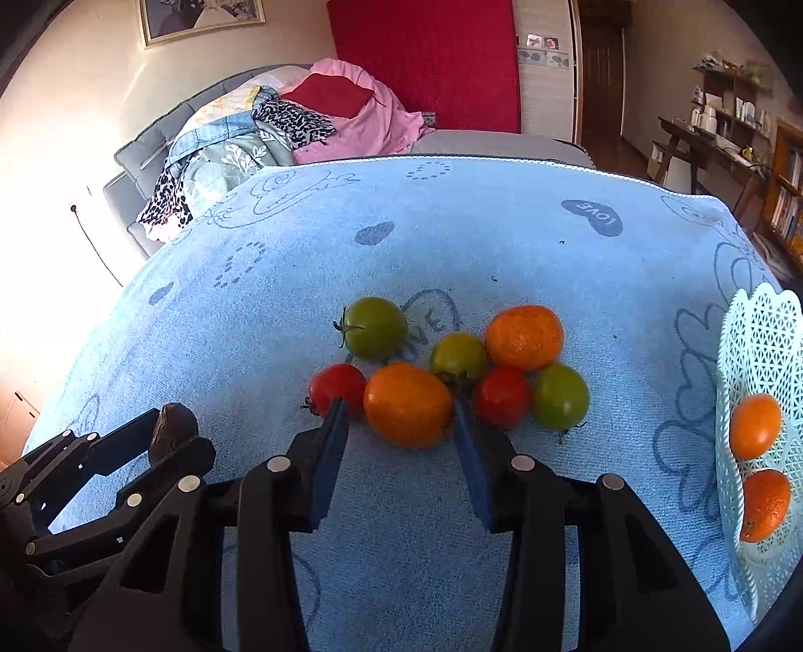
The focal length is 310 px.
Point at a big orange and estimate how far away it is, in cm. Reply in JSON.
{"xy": [405, 401], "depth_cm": 11.8}
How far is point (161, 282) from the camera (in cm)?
27.2
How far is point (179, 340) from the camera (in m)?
0.203
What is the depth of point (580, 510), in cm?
6.1
